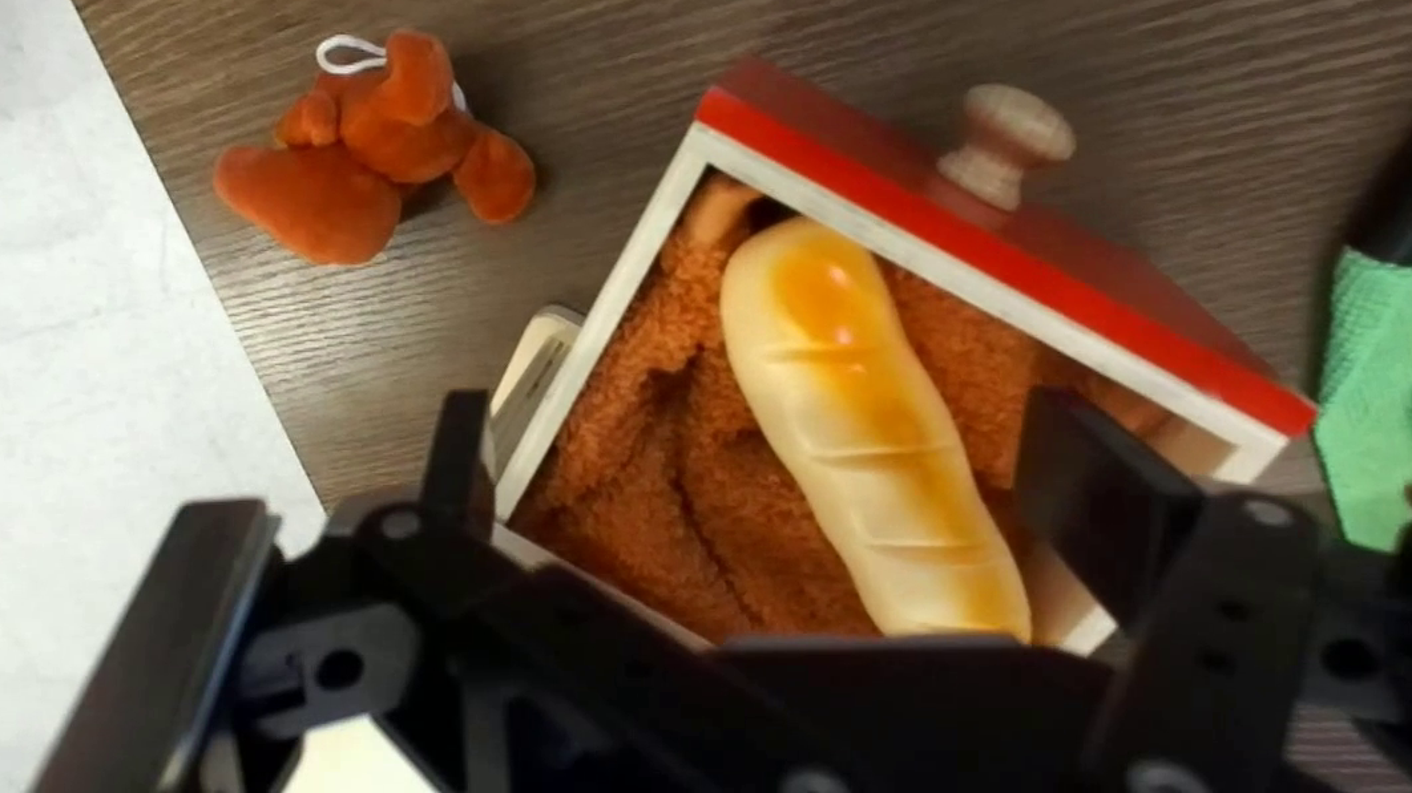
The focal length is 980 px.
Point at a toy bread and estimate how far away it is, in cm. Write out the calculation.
Position in the image: (852, 416)
Edge pixels: (797, 482), (947, 410)
Apparent size = √((947 - 797)² + (482 - 410)²) = 166 px
Real size ≈ 3.0 cm
Depth = focal length × real size / apparent size = 980 × 3.0 / 166 = 17.7 cm
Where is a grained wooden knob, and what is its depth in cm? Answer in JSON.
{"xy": [1017, 137], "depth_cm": 18.5}
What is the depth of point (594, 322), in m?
0.193
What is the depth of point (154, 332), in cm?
126.6
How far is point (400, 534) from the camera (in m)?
0.112
